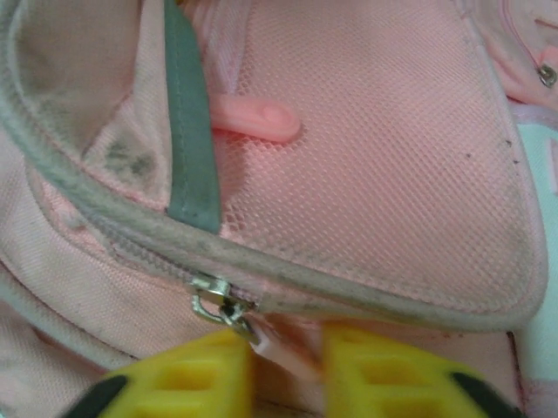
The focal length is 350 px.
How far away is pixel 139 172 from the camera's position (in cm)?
6.9

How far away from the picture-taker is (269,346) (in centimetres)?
8.0

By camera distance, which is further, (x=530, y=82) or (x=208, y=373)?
(x=530, y=82)

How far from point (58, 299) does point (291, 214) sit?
0.07m

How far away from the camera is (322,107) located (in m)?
0.10

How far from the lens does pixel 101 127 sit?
0.239ft

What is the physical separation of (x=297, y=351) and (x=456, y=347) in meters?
0.05

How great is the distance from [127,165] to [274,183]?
3.3 centimetres

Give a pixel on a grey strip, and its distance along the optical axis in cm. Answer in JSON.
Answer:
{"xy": [187, 131], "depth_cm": 7.7}

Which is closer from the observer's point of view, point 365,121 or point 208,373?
point 208,373

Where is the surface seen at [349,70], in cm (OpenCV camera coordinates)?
(2.4, -4.8, 11.5)

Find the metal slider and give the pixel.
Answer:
[216,305]

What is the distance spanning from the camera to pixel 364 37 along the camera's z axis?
0.13 meters

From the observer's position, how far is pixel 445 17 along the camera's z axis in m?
0.15

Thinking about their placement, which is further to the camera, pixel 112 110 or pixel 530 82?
pixel 530 82

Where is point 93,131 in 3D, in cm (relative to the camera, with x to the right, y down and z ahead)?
(-3.9, -1.7, 7.1)

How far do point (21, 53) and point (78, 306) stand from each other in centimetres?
6.2

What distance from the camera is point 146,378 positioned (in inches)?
2.51

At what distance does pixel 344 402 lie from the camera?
64 millimetres
